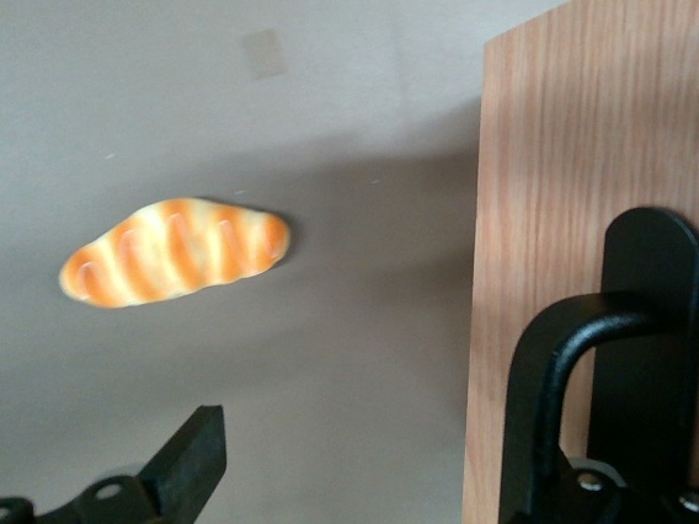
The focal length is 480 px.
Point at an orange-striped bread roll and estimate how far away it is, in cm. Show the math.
Position in the image: (181, 246)
Opposite edges: (159, 202), (185, 294)
Size in the image = √((185 − 159)² + (294 − 202)²) = 96 px
Real size ≈ 6.0 cm
Depth = focal length × real size ÷ size in the image = 480 × 6.0 ÷ 96 = 30.0 cm
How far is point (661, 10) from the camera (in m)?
0.121
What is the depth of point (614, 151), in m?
0.134
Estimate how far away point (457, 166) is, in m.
0.373
